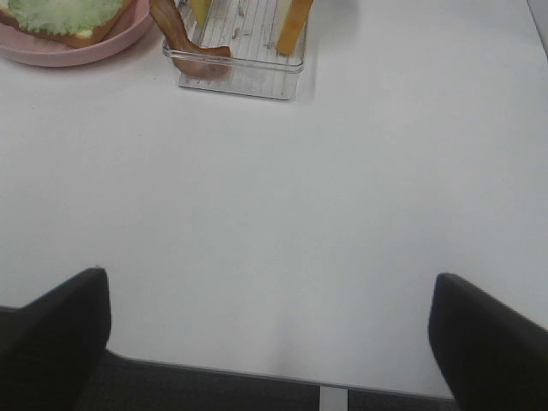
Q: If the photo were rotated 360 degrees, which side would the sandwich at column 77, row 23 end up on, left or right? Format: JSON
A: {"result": "left"}
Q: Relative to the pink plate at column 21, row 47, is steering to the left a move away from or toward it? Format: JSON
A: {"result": "toward"}
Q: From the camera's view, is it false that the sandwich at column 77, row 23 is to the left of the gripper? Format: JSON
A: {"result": "no"}
